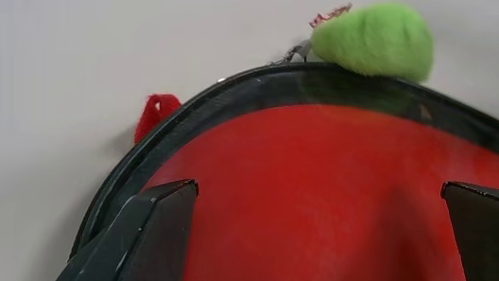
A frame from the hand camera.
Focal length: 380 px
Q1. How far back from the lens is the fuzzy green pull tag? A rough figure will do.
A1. Approx. 6 in

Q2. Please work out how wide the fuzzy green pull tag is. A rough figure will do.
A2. Approx. 1 in

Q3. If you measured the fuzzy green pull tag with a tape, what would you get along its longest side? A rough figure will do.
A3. Approx. 2 in

